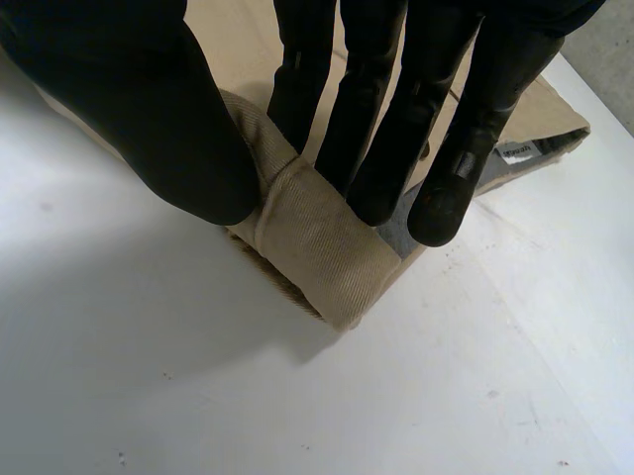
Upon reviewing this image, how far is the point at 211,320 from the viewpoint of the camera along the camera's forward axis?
0.413 ft

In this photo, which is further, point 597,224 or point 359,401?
point 597,224

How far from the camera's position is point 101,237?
122 mm

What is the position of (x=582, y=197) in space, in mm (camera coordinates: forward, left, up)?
(338, -236, 32)

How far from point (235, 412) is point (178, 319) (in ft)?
0.108

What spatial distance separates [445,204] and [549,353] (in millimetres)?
148

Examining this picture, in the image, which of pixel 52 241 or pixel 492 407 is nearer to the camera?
pixel 52 241

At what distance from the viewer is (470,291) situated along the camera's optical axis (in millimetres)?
197

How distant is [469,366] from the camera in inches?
6.75

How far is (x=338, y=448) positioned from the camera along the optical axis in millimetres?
125

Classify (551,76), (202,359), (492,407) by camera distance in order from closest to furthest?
(202,359), (492,407), (551,76)

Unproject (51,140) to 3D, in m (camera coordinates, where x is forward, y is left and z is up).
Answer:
(0.129, 0.088, 0.032)

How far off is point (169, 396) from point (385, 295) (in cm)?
9.4

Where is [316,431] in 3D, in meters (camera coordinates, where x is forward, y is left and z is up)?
(0.124, -0.001, -0.063)

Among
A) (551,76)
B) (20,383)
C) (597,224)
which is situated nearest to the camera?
(20,383)

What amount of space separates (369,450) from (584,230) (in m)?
0.274

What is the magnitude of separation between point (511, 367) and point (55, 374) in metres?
0.184

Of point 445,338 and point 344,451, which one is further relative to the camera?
point 445,338

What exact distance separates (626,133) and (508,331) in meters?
0.538

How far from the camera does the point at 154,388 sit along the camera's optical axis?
10.9 centimetres

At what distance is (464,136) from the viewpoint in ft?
0.367

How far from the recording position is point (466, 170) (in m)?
0.111

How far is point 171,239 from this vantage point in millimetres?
133
